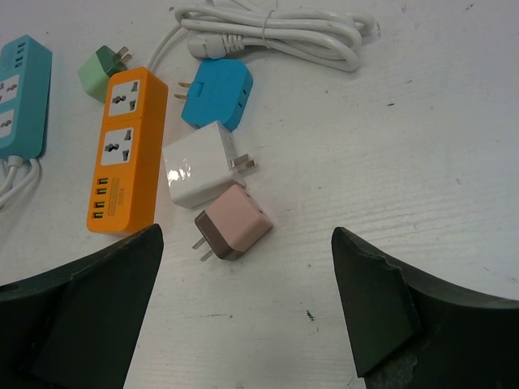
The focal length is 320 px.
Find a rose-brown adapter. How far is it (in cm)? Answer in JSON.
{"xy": [236, 223], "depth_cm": 23.1}
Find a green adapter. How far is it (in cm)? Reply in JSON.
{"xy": [101, 72], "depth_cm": 32.8}
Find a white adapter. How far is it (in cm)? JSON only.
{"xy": [199, 173], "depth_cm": 25.2}
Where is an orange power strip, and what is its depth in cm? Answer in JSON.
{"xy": [128, 149], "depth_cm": 28.2}
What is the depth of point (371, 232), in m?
0.222
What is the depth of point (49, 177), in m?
0.359
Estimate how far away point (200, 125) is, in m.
0.280
